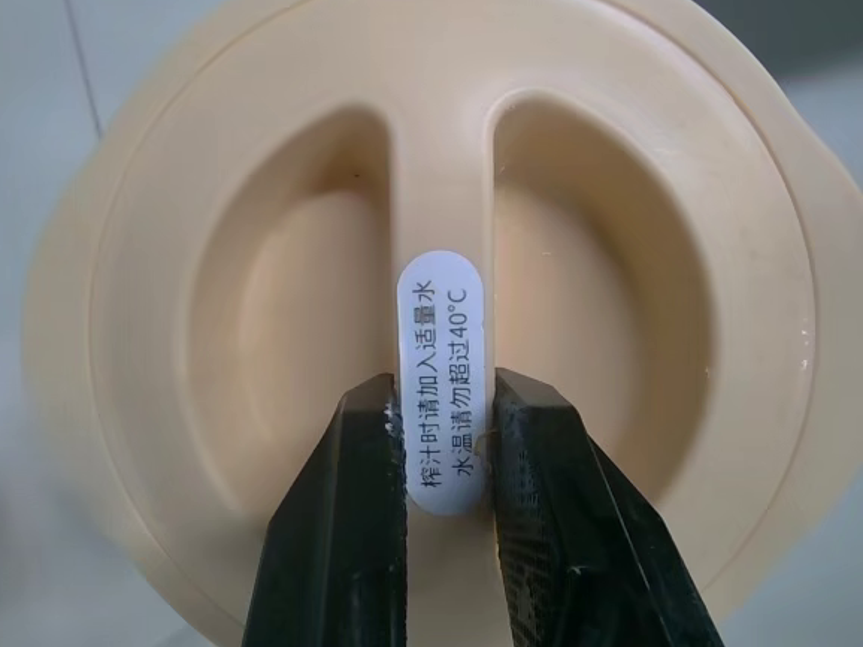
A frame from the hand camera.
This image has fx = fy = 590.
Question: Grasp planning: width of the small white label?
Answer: 0.013 meters.

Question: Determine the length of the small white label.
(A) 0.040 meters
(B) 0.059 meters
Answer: (A)

